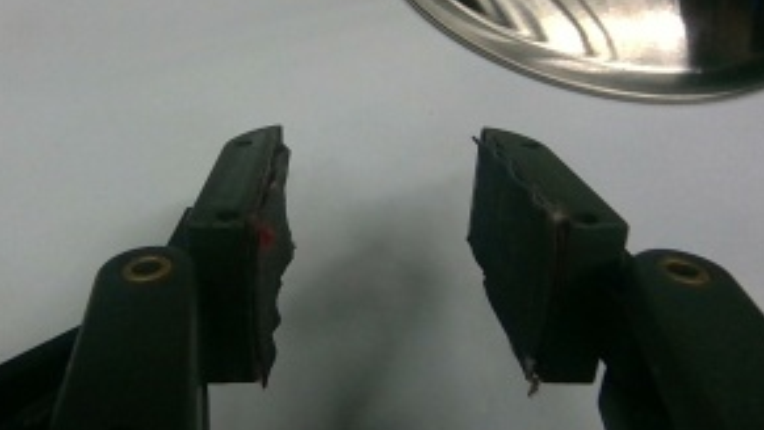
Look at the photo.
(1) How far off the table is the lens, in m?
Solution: 0.112
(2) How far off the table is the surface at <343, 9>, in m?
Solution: 0.000
